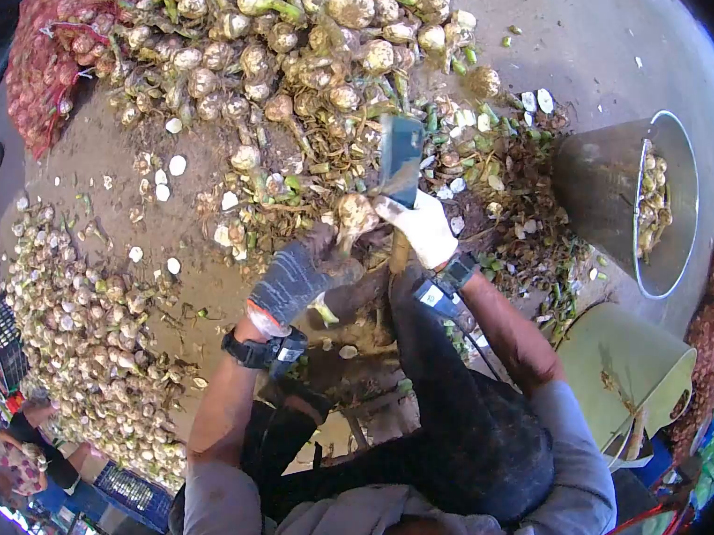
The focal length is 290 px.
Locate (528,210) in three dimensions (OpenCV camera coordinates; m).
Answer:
(0.354, -0.117, 0.509)

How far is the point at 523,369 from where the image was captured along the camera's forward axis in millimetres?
338

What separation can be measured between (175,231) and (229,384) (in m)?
0.413

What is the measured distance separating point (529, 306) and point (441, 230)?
43.0 cm

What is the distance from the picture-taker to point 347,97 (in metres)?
0.374

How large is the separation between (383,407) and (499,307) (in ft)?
1.568

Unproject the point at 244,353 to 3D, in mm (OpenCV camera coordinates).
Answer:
(-129, 100, 303)

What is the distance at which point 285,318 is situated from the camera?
0.316 metres

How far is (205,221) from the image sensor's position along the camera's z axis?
21.25 inches

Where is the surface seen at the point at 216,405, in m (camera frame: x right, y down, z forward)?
(-0.171, 0.171, 0.296)

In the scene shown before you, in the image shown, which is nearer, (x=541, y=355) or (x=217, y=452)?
(x=217, y=452)

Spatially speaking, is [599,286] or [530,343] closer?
[530,343]

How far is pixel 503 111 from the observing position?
1.539 ft

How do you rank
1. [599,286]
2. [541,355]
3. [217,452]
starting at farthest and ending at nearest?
[599,286] > [541,355] > [217,452]

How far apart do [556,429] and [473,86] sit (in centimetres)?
57.4

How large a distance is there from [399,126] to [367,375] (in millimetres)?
571

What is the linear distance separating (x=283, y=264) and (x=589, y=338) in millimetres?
741

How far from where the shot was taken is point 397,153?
12.94 inches

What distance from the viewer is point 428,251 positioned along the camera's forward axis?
374mm

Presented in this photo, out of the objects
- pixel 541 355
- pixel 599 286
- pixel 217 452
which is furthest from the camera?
pixel 599 286

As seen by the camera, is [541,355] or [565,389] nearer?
[565,389]

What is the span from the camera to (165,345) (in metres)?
0.660

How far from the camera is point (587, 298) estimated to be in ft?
2.065
